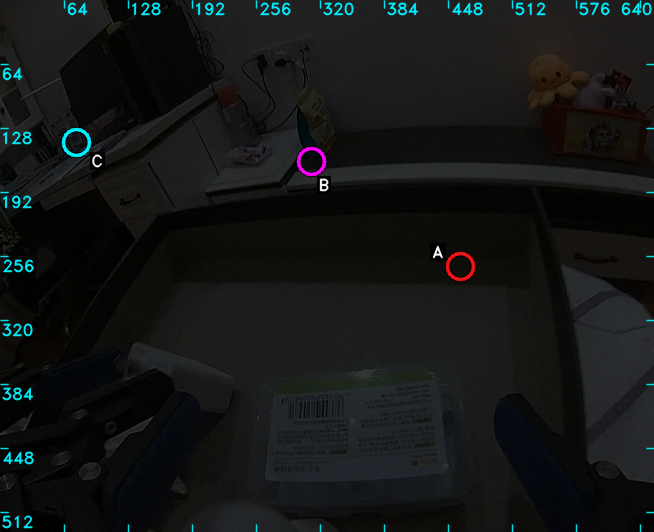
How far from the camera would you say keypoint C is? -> ~1.543 meters.
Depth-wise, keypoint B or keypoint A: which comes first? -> Keypoint A.
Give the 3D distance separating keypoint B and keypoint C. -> ~1.501 meters.
